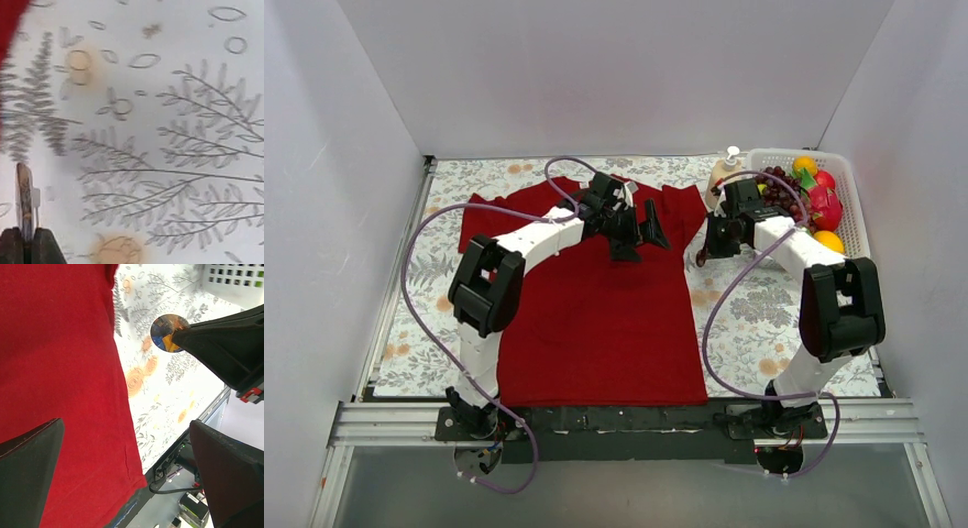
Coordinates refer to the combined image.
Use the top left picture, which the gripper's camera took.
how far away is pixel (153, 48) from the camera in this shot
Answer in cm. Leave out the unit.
18.7
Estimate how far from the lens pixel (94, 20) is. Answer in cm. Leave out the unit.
18.7
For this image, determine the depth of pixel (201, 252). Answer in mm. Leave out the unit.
207
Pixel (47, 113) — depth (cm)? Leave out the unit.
19.8
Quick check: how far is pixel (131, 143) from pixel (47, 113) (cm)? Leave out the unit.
3.6
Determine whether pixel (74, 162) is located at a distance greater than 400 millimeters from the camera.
No.
